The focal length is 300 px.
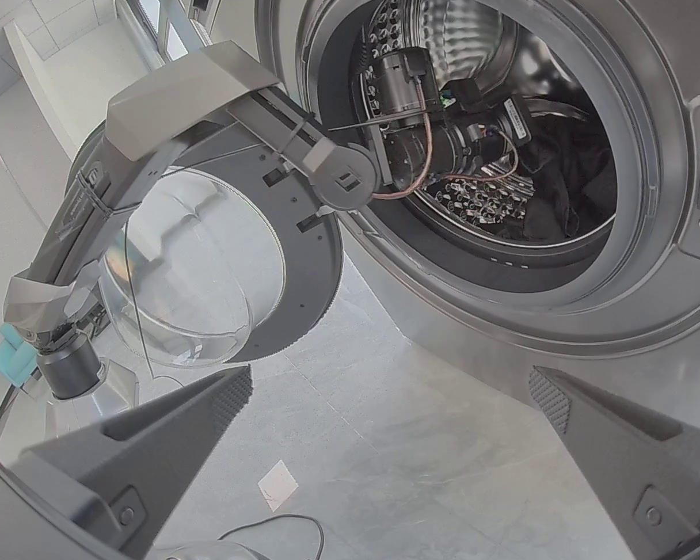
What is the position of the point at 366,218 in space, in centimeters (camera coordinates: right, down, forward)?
(2.1, -7.8, 37.6)

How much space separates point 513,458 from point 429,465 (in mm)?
145

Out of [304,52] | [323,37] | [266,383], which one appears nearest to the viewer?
[323,37]

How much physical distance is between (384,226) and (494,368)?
0.945ft

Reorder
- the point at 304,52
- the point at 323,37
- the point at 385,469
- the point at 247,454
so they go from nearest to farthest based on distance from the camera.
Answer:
the point at 323,37 → the point at 304,52 → the point at 385,469 → the point at 247,454

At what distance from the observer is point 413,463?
51.0cm

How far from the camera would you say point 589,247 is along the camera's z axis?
0.214 metres

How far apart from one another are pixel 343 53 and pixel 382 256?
0.893ft

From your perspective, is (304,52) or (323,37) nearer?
(323,37)

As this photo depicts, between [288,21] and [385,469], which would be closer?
[288,21]

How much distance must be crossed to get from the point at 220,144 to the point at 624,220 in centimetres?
39.1

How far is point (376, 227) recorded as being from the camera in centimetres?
37.6

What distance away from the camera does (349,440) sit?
61.0 centimetres

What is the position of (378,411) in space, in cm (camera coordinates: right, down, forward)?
(5.6, 28.1, 62.4)

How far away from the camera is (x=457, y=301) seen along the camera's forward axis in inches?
14.43

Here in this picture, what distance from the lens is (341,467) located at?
1.881 feet

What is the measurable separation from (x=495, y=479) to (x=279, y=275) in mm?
470

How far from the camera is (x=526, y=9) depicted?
0.271 feet

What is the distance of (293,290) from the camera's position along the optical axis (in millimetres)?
457

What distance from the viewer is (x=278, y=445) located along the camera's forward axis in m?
0.686

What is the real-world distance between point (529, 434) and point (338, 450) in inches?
14.74

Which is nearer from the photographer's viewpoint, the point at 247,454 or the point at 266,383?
the point at 247,454

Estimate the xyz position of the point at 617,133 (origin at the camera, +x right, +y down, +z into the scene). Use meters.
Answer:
(0.126, -0.064, 0.096)
